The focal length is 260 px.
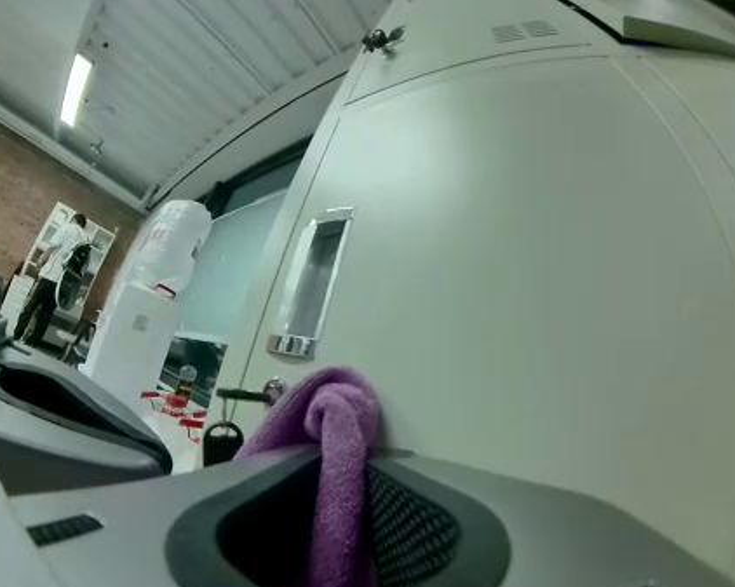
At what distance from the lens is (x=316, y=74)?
5.671 feet

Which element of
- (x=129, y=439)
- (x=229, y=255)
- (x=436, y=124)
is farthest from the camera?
(x=229, y=255)

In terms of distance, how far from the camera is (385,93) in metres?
0.242

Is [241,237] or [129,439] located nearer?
[129,439]

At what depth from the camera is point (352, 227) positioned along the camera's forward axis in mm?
171

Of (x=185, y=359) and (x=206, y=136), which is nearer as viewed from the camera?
(x=185, y=359)

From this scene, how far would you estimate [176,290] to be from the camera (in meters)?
1.013

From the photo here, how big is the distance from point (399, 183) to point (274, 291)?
113 mm

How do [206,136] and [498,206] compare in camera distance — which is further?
[206,136]

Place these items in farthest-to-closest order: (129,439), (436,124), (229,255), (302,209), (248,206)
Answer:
(248,206)
(229,255)
(302,209)
(436,124)
(129,439)

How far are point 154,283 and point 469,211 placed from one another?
1.249 metres

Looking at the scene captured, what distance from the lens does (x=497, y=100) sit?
6.43 inches

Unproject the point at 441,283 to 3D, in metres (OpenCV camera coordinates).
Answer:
(0.035, -0.005, 0.125)

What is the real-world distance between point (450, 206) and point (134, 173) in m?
4.623

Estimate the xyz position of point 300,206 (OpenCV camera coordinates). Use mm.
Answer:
(-55, -74, 213)

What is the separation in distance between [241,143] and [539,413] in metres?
2.852

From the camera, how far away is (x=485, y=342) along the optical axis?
0.340 ft

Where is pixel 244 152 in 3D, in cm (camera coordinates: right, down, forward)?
(-116.7, -140.2, 226.4)

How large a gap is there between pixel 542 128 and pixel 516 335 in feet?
0.437

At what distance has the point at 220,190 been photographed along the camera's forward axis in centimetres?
265.2

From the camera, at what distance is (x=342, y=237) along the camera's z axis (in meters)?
0.170

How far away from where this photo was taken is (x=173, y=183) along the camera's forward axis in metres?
2.747

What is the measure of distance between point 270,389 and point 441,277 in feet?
0.364
